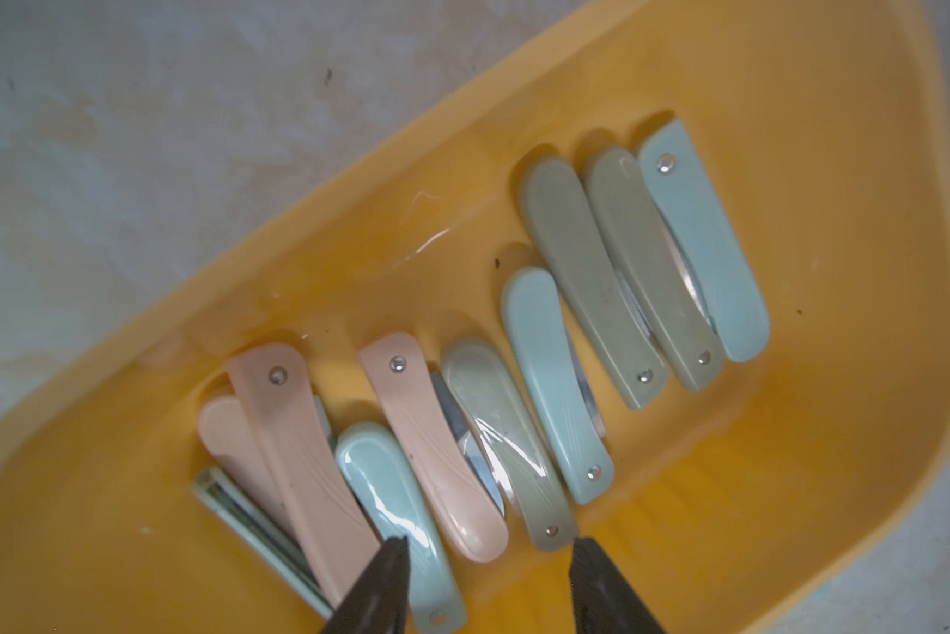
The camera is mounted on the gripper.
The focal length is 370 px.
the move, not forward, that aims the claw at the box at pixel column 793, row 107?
right: 9.0 centimetres; up: 9.5 centimetres

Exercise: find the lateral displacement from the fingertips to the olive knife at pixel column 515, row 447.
right: 1.5 centimetres

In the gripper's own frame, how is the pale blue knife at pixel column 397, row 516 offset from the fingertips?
left: 2.9 centimetres; down: 2.9 centimetres; forward: 3.0 centimetres

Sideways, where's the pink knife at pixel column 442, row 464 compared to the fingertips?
left: 1.3 centimetres

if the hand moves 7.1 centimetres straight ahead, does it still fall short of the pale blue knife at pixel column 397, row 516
no

